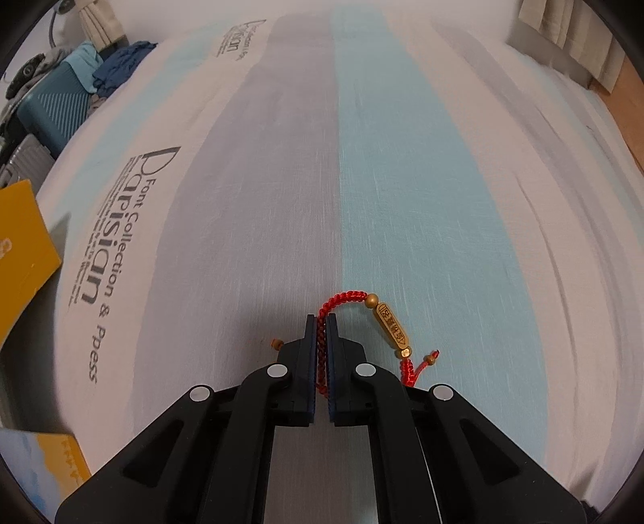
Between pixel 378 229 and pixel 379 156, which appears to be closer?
pixel 378 229

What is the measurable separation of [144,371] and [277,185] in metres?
0.172

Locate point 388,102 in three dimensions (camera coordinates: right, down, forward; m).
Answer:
(0.082, -0.197, 0.246)

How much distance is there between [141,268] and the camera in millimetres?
160

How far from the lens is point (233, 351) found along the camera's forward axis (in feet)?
0.438

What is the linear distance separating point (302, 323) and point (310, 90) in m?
0.286

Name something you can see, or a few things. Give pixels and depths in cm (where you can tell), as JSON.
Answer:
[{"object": "bracelet", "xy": [345, 297]}, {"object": "curtain", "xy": [571, 36]}, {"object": "teal suitcase", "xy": [52, 108]}, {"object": "yellow box", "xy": [20, 250]}, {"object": "gold bar charm", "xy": [391, 325], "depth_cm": 12.8}, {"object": "striped sheet", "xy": [281, 161], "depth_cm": 20.1}]

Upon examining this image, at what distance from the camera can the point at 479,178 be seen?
191mm

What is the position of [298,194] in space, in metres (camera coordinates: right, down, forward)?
(-0.017, -0.053, 0.183)

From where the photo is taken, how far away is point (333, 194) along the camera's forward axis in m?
0.182

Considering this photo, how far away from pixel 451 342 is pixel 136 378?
0.209 metres

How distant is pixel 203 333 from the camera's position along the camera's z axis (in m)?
0.138

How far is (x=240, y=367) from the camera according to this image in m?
0.129

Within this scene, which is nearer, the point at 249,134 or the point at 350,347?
the point at 350,347

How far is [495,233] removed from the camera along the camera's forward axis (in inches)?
6.46

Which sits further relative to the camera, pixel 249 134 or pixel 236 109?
pixel 236 109

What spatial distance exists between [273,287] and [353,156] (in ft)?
0.431

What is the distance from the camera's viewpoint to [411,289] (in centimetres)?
14.7
